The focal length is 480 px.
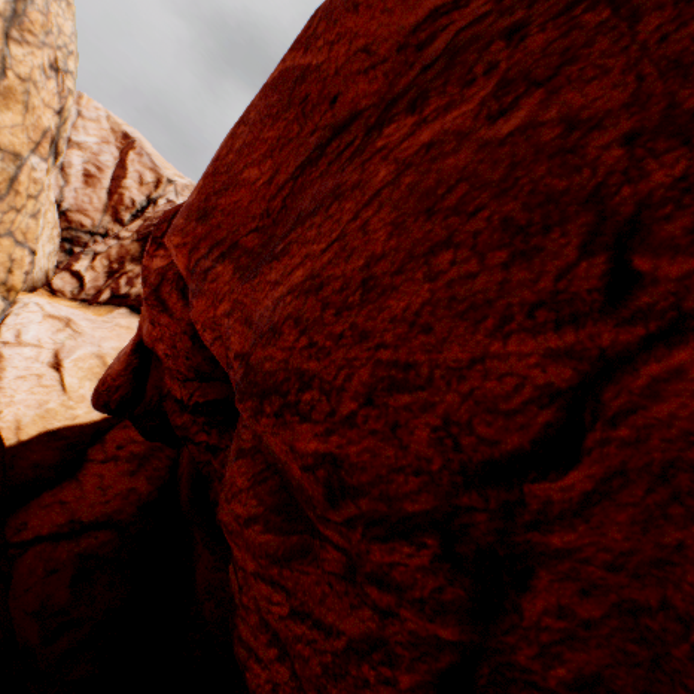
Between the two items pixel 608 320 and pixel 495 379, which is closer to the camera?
pixel 608 320

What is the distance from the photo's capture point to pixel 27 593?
15.9 meters

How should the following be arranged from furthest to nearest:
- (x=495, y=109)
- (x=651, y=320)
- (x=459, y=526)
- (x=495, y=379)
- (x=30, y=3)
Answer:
(x=30, y=3)
(x=495, y=109)
(x=459, y=526)
(x=495, y=379)
(x=651, y=320)

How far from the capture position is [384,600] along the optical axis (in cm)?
371

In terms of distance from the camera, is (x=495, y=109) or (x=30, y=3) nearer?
(x=495, y=109)

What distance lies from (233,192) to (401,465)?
12.3ft

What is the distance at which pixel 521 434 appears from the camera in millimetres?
2832

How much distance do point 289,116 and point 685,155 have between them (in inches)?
140

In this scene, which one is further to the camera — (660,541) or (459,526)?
(459,526)

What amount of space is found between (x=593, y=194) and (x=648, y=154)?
363 mm

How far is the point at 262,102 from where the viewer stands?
5.34 m

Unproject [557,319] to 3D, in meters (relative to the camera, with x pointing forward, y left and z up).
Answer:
(2.83, -1.20, 0.16)

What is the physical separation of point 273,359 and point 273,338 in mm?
174

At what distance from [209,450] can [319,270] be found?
7.66m

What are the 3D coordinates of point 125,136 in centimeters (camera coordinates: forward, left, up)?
(3872, 1895, 1804)

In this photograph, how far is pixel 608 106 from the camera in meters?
3.01

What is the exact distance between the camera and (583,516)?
281cm

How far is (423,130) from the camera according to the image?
3.81 metres

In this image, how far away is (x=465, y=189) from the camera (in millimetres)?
3356

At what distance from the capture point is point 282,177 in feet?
16.0

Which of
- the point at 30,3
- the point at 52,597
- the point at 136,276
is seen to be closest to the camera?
the point at 52,597

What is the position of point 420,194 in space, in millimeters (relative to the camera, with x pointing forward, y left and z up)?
(3564, -541, 1148)

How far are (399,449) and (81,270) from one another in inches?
1120
